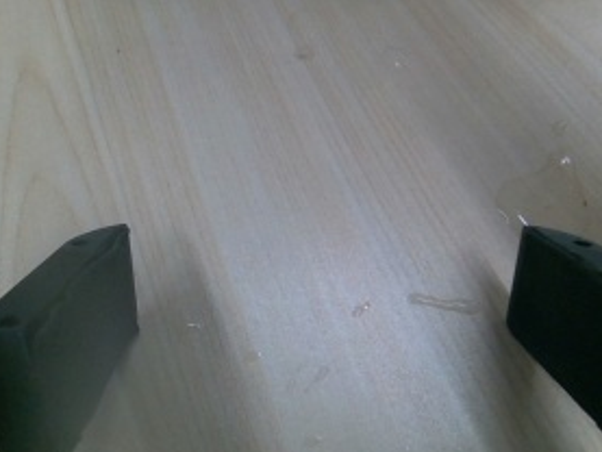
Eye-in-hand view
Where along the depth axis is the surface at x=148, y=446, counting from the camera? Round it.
9 cm

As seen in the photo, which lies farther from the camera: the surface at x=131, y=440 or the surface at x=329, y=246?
The surface at x=329, y=246

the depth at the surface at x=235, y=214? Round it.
11 cm

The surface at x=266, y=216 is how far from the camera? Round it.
11 cm

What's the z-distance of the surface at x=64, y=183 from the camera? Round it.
12 cm

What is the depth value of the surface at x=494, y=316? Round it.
10 cm

